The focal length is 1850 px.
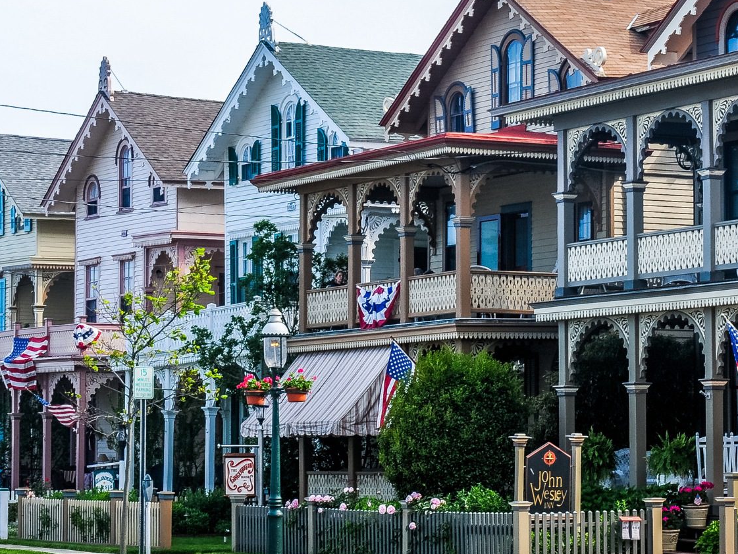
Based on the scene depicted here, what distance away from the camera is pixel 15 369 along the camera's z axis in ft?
169

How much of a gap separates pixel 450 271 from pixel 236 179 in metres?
13.3

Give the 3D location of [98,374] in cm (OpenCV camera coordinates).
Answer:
(-722, 260, 4954)

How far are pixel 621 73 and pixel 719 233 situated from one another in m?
7.56

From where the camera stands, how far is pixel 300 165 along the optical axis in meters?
44.1

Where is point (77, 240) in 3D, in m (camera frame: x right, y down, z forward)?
(-8.56, -1.06, 54.39)

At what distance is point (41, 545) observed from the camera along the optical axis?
34246mm

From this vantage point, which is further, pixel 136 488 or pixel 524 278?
pixel 136 488

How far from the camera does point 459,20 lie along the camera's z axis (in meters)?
39.1

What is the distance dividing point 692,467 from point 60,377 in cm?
2541

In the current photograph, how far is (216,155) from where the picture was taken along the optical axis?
47.3m

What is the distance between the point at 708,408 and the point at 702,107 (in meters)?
4.75

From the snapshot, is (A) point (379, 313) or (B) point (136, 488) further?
(B) point (136, 488)

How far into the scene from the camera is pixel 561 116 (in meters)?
32.2

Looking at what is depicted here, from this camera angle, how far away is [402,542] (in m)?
26.9

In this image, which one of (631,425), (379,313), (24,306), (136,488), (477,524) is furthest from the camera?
(24,306)

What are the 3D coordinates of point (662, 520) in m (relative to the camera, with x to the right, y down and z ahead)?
(4.37, 3.61, 27.49)

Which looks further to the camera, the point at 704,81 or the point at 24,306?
the point at 24,306

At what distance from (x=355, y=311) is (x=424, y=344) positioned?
2.41 metres

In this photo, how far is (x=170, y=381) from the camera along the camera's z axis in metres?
48.3

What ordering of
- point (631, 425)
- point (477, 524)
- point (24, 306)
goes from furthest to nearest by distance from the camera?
point (24, 306) > point (631, 425) > point (477, 524)

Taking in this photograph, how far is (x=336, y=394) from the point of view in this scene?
3626cm

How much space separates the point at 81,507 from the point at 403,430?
22.1 ft
